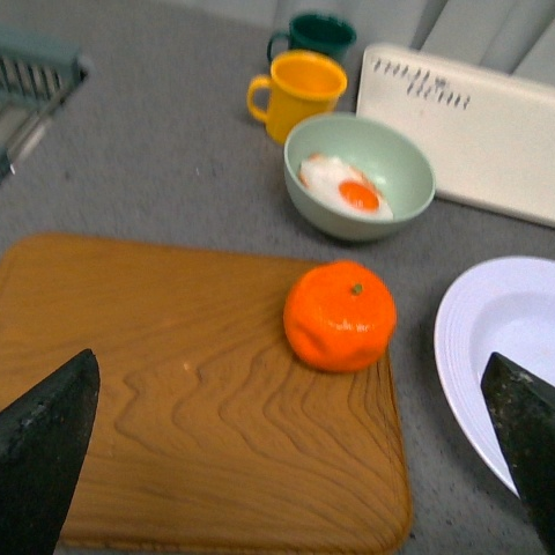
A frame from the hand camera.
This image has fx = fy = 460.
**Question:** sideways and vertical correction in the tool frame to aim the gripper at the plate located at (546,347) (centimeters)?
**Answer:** Move 24 cm right and 17 cm down.

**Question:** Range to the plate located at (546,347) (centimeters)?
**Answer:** It's about 38 cm away.

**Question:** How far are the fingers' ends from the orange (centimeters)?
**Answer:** 20 cm away.

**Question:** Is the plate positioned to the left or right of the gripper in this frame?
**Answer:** I'm going with right.

